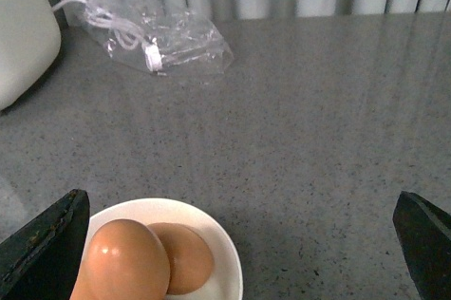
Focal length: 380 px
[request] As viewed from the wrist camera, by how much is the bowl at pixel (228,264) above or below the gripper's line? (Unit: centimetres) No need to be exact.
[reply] 12cm down
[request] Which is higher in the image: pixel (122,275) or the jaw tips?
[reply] the jaw tips
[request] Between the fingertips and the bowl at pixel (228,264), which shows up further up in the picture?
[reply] the fingertips
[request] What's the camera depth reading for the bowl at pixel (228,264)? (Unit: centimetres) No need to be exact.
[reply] roughly 22cm
